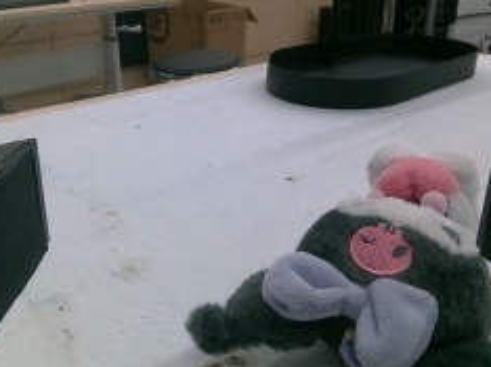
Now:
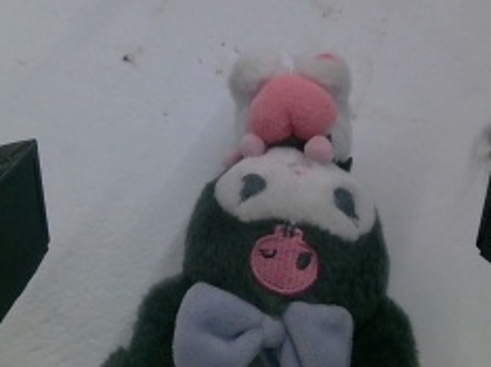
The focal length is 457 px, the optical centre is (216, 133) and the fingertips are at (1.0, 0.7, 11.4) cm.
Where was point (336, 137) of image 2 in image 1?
[456, 210]
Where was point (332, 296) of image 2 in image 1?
[420, 282]
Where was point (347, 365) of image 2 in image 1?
[425, 337]
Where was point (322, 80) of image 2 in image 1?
[448, 166]
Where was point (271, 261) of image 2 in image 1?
[369, 246]
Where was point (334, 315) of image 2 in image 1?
[419, 293]
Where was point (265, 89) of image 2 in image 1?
[396, 162]
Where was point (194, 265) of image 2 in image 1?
[302, 247]
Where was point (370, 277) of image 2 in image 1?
[464, 287]
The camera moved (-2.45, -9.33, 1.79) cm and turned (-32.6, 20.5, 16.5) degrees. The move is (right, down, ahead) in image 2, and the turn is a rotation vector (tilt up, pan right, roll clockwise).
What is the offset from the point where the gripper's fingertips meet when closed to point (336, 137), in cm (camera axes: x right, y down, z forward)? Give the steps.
Match in image 1: (456, 210)
Lens distortion: small
Corrected for the turn = (456, 210) rotated by (32.6, -20.5, -16.5) degrees = (259, -104)
Parallax in y = -104 - 137 = -241 px
Pixels from centre = -104 - 133 = -237 px
Depth = (focal length * move down - pixels from centre * move ahead) / parallax = (457 * (-9.33) - (-237) * 1.79) / (-241) = (-4263.81 - (-424.23)) / (-241) = -3839.58 / (-241) = 15.9 cm
Right of the camera = (x - centre x) * depth / focal length = (336 - 216) * 15.9 / 457 = 4.2 cm
Down from the camera = (y - centre y) * depth / focal length = (137 - 133) * 15.9 / 457 = 0.1 cm
Offset = (right, down, depth) - fingertips = (4.2, 0.1, 15.9) - (1.0, 0.7, 11.4) = (3.2, -0.6, 4.5) cm
Between the fingers? no
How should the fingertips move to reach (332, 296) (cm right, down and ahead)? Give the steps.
Match in image 1: (420, 282)
Lens distortion: small
Corrected for the turn = (420, 282) rotated by (32.6, -20.5, -16.5) degrees = (237, -23)
Parallax in y = -23 - 296 = -319 px
Pixels from centre = -23 - 133 = -156 px
Depth = (focal length * move down - pixels from centre * move ahead) / parallax = (457 * (-9.33) - (-156) * 1.79) / (-319) = (-4263.81 - (-279.24)) / (-319) = -3984.57 / (-319) = 12.5 cm
Right of the camera = (x - centre x) * depth / focal length = (332 - 216) * 12.5 / 457 = 3.2 cm
Down from the camera = (y - centre y) * depth / focal length = (296 - 133) * 12.5 / 457 = 4.5 cm
Offset = (right, down, depth) - fingertips = (3.2, 4.5, 12.5) - (1.0, 0.7, 11.4) = (2.2, 3.8, 1.1) cm
Between the fingers? no
